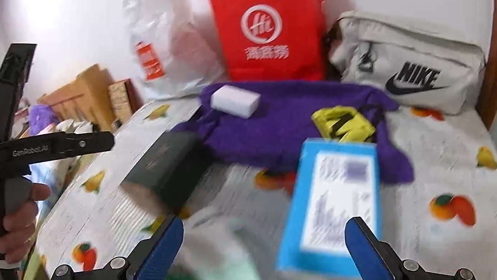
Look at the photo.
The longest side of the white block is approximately 9.3 centimetres.
